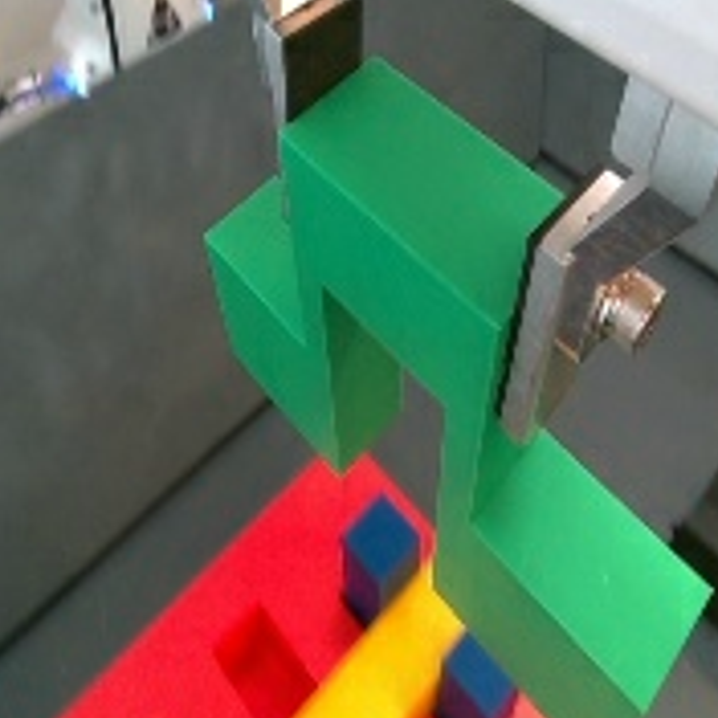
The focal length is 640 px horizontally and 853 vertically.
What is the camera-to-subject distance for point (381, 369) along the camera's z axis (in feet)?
0.721

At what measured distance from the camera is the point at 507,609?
174 millimetres

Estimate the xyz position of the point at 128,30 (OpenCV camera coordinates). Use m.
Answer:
(-0.197, -0.210, 0.564)

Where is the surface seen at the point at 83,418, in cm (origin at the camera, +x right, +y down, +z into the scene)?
(-18.5, 3.0, 43.2)

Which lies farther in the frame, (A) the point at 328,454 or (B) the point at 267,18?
(A) the point at 328,454

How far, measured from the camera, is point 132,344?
1.476ft

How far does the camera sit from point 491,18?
62.1 centimetres

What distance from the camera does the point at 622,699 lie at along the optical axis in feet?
0.488

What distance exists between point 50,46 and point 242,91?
382 mm

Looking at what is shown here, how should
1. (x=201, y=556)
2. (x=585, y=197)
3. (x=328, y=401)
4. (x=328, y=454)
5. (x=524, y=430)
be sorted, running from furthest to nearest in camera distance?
(x=201, y=556) → (x=328, y=454) → (x=328, y=401) → (x=524, y=430) → (x=585, y=197)

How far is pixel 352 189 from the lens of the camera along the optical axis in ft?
0.478

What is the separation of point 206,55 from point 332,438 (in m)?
0.337

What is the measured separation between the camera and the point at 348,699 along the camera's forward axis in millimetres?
305

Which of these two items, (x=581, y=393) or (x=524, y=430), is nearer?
(x=524, y=430)

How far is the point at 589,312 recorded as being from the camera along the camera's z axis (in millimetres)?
112

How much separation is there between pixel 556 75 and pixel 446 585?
1.830 feet

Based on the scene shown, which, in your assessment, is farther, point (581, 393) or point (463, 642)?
point (581, 393)

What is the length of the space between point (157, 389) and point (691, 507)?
1.276 ft

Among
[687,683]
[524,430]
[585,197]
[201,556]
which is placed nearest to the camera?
[585,197]

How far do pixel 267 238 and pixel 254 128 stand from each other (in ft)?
0.964

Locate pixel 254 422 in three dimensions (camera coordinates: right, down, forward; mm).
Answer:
(-80, 37, 498)

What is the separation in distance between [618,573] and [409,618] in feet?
0.588

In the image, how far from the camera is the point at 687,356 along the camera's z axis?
1.714 ft
